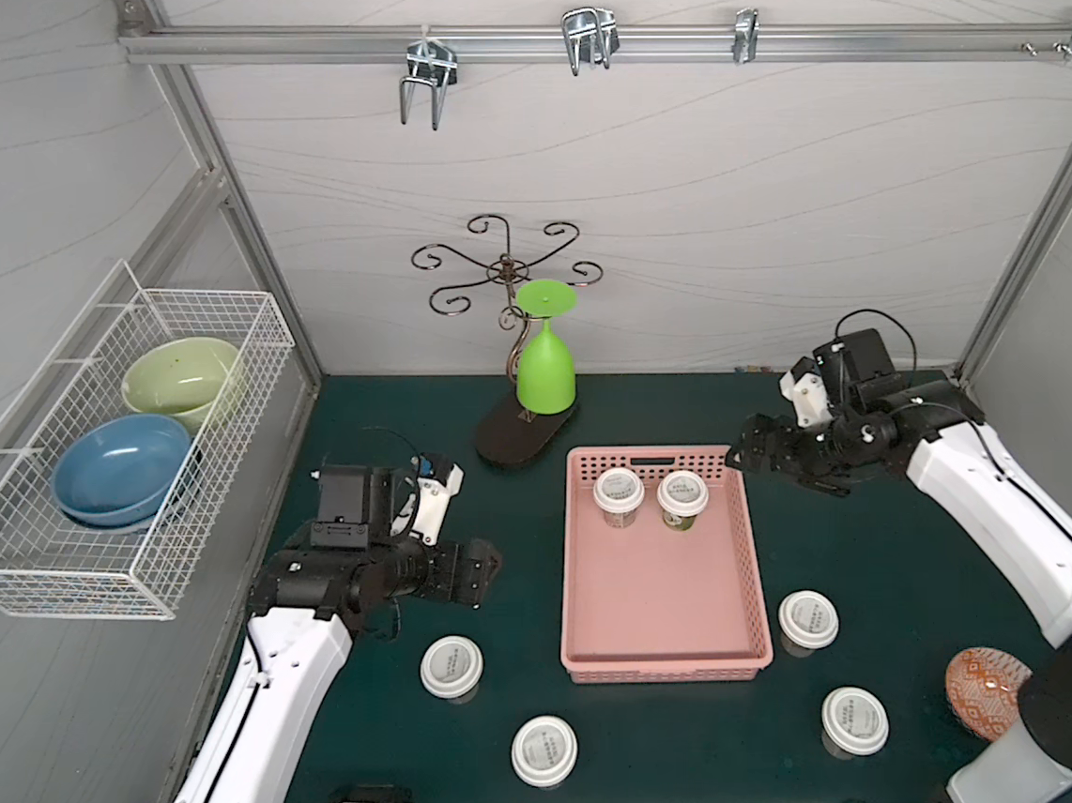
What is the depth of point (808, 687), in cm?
89.3
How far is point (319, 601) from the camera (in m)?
0.514
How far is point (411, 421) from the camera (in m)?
1.162
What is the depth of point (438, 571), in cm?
69.2
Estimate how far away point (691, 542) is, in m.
1.020
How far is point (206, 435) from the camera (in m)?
0.649
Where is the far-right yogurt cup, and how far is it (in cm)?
(682, 493), 99.7 cm
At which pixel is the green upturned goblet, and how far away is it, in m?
(543, 391), 0.932 m
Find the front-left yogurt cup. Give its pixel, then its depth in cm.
(543, 751), 76.5 cm
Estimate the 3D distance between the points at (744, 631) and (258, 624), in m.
0.618
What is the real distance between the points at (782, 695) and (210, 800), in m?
0.689
